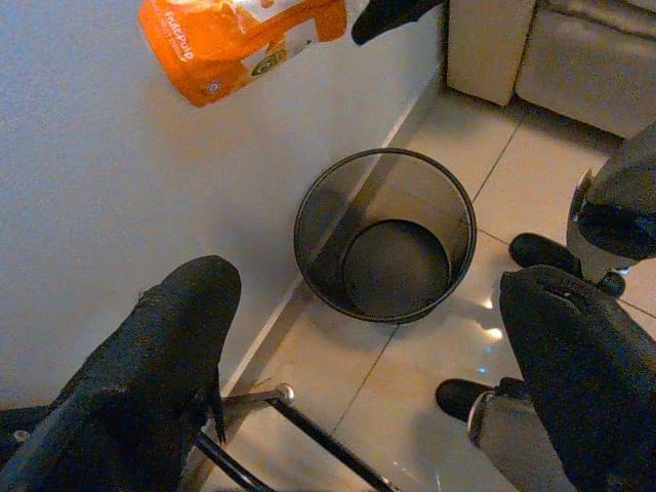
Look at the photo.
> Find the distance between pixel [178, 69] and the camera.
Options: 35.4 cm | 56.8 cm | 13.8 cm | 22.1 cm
22.1 cm
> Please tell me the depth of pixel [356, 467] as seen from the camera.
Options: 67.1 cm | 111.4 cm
67.1 cm
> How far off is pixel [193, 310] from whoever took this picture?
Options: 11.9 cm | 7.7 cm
7.7 cm
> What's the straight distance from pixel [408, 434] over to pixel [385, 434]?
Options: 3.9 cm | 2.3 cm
3.9 cm
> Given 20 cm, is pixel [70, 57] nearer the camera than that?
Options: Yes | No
No
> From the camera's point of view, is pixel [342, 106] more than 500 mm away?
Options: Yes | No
Yes
